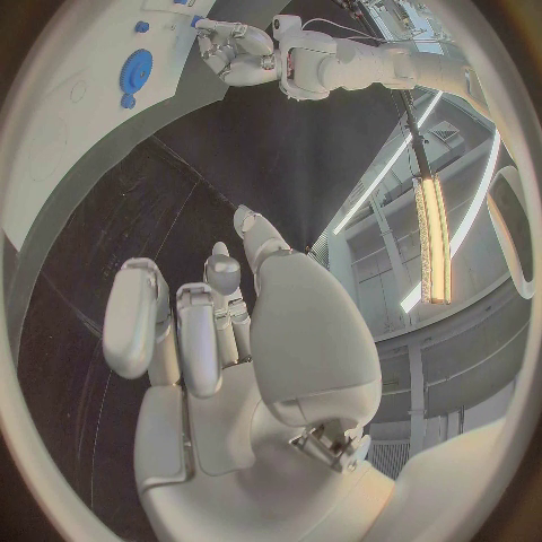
Checking the surface at (157,123) against the surface at (182,149), the farther from the camera turns out to be the surface at (182,149).
The segment joining the surface at (167,208) and the surface at (182,149) has a length of 27.7 centimetres.
Looking through the camera, the surface at (368,296) is about 219.6 centimetres away.
The surface at (167,208) is at a depth of 66.7 centimetres.
The estimated depth of the surface at (316,232) from the camera is 129.0 centimetres.
From the surface at (219,117) to the surface at (368,296) it is 270.4 centimetres.
